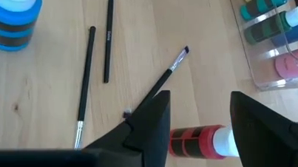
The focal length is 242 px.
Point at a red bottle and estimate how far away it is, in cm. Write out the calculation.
Position in the image: (197, 141)
Opposite edges: (204, 125), (204, 158)
Apparent span = 158 − 125 = 33 px
True span ≈ 3.2 cm
Distance from the camera = focal length × true span / apparent span = 242 × 3.2 / 33 = 23.5 cm
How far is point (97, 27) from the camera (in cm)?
27.7
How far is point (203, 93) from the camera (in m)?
0.345
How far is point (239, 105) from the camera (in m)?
0.092
